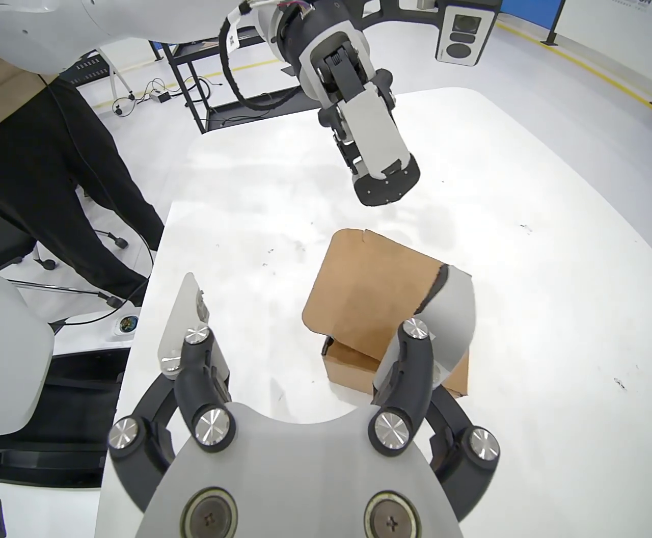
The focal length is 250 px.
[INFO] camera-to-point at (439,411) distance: 7cm.
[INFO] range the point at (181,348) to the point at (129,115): 299cm.
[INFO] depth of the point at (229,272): 30cm.
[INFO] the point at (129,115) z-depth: 219cm.
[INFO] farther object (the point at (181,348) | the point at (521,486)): The point at (521,486).
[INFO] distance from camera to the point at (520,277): 24cm.
